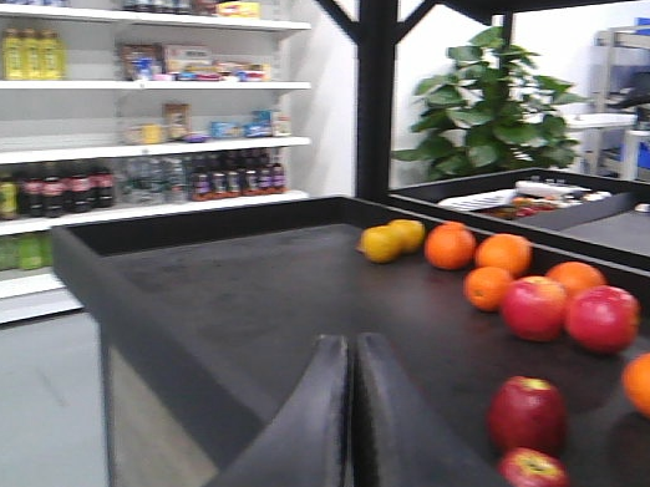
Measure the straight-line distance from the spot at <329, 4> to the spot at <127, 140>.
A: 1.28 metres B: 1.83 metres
B
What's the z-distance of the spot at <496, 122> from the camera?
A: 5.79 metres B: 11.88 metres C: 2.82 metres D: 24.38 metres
C
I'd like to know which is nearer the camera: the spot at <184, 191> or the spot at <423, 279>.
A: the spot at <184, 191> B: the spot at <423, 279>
B
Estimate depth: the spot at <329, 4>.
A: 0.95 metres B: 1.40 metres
B
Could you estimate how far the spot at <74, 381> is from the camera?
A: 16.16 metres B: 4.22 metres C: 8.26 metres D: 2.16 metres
D
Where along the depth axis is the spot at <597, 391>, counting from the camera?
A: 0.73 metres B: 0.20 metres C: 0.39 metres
A
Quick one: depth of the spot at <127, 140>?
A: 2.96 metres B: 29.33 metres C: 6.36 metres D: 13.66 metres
A
